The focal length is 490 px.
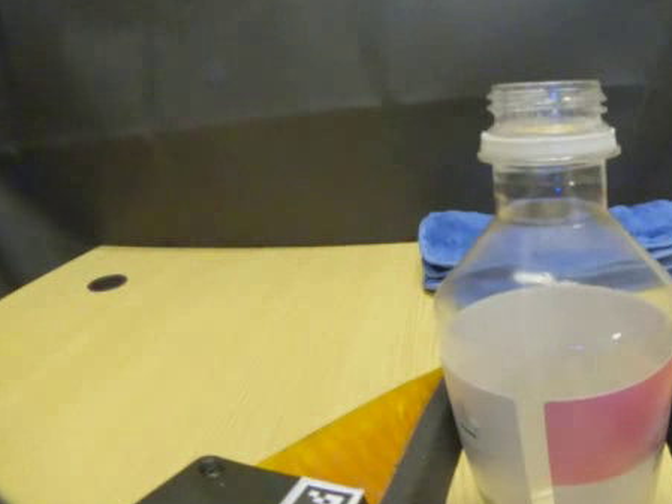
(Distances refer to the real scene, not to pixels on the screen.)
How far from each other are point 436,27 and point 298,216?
318mm

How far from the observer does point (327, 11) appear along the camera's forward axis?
519 millimetres

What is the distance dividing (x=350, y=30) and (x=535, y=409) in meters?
0.541

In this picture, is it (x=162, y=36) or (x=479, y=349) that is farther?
(x=162, y=36)

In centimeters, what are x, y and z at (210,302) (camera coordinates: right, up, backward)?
(-14.8, -6.8, -53.4)

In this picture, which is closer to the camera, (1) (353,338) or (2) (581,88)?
(2) (581,88)

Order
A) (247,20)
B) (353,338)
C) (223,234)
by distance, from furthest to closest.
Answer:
(223,234) → (247,20) → (353,338)

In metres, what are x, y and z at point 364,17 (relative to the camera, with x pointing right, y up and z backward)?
(0.013, 0.308, -0.509)

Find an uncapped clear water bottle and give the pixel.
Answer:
(559, 362)

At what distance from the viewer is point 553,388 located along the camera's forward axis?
90 mm

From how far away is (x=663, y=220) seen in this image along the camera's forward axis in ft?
1.439

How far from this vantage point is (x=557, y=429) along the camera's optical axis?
0.093m

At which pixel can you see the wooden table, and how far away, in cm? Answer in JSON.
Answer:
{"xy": [189, 346], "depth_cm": 44.4}

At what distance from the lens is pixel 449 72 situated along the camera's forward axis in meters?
0.504

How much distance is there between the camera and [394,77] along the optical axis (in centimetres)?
52.5

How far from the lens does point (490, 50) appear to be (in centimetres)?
48.0

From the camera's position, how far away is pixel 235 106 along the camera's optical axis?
597 millimetres

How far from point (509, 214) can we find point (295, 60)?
52.5 cm

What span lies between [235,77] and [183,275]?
0.957 ft
